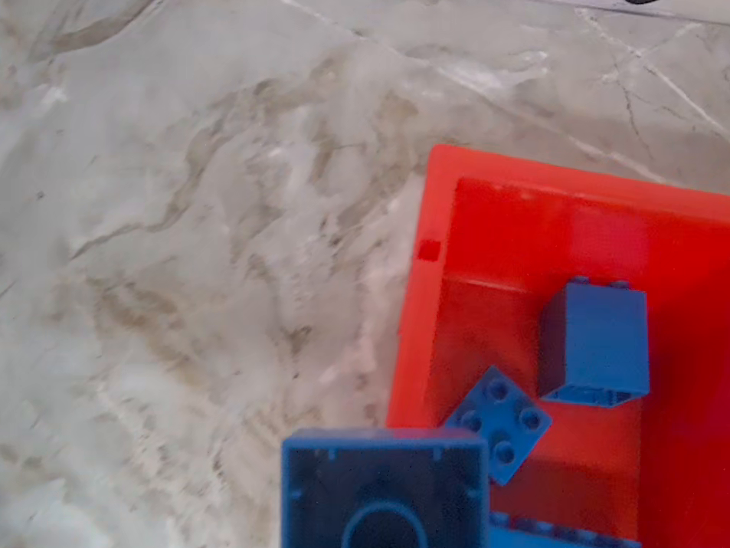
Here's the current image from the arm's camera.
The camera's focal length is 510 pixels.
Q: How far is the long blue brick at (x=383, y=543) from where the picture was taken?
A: Approximately 3 inches
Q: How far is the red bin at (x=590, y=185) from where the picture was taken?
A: Approximately 6 inches
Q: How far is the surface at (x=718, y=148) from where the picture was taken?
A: Approximately 10 inches
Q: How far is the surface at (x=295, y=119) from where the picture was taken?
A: Approximately 11 inches
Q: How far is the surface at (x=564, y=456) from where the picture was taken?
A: Approximately 8 inches
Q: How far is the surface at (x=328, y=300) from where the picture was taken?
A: Approximately 9 inches
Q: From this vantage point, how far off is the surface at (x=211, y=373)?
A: Approximately 9 inches
